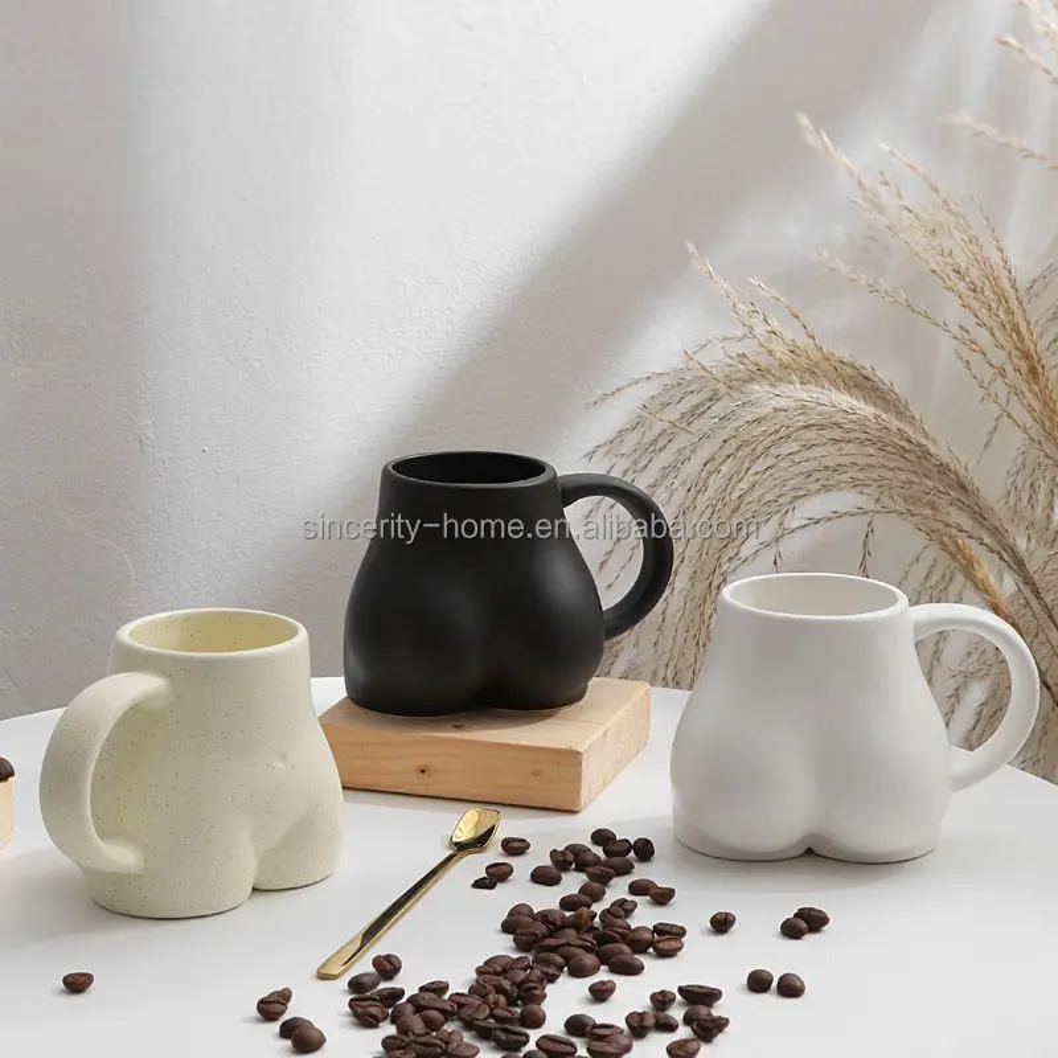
(1) Estimate the real-world distance between the black mug located at [487, 586] and the white mug located at [831, 724]. I need it in centimeters. Number only.
Solution: 15.7
(2) How much further from the lens than the gold spoon located at [377, 929] is the wooden board located at [495, 750]? I need it in centimeters. Number only.
Solution: 12.2
(3) I need to know which is nearer the camera, the spot at [385, 828] or the cream mug handle located at [82, 762].
Solution: cream mug handle located at [82, 762]
